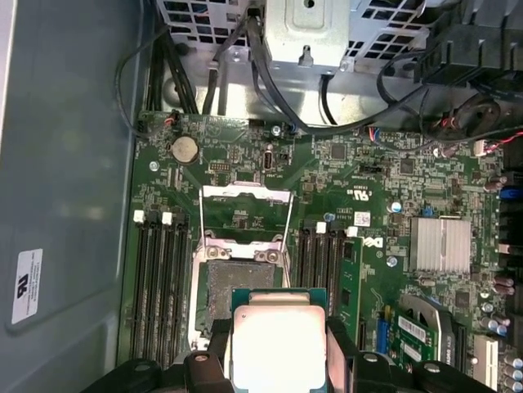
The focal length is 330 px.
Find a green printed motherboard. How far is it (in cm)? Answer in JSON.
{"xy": [346, 208], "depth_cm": 26.2}
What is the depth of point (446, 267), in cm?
25.2
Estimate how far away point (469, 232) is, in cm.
25.3
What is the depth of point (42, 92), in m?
0.13
